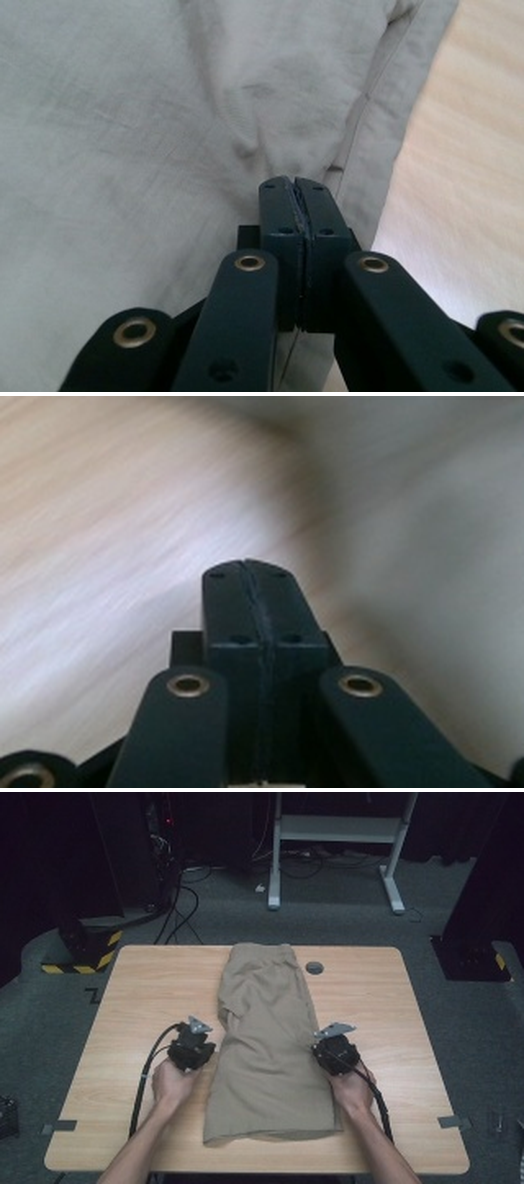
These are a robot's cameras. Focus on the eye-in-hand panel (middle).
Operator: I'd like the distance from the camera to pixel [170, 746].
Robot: Roughly 2.4 in from the viewpoint.
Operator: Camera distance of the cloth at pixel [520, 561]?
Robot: Somewhere near 5.3 in.
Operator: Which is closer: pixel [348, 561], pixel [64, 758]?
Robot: Pretty sure it's pixel [64, 758].
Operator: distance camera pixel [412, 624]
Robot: Approximately 5.0 in.
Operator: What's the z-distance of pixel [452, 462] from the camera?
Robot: It's roughly 5.7 in from the lens.
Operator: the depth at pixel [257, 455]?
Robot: Around 5.4 in.
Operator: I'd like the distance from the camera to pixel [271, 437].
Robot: I'd say 5.5 in.
